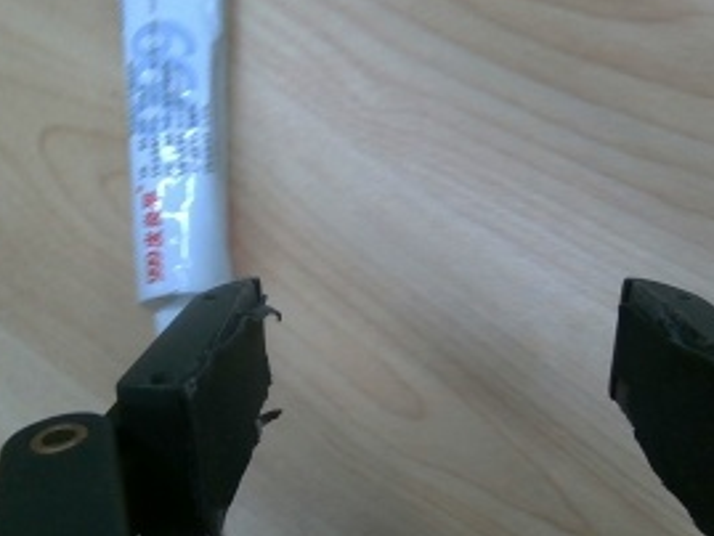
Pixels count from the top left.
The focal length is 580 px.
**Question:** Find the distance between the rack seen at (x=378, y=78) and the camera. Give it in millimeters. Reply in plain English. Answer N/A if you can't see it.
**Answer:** N/A

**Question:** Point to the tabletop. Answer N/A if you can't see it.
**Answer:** (x=471, y=168)

